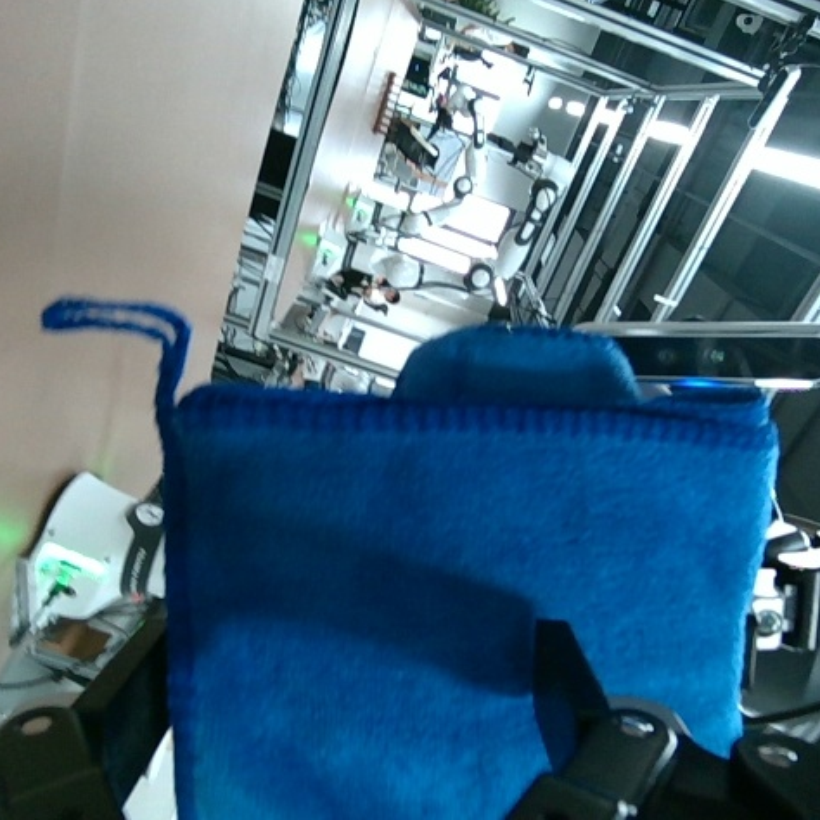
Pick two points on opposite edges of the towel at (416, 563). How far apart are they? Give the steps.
True size ~ 12.7 cm
Opposite edges: (166, 565), (760, 562)
Size in pixels = sqrt((760 - 166)**2 + (565 - 562)**2) = 594 px
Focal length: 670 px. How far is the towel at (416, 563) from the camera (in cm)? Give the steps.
Depth = focal length * true size / size in pixels = 670 * 12.7 / 594 = 14.3 cm
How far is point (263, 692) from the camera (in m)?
0.140
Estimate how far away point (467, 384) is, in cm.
15.1
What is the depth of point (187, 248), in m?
1.079
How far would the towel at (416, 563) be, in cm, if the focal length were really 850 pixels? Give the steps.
Depth = focal length * true size / size in pixels = 850 * 12.7 / 594 = 18.2 cm
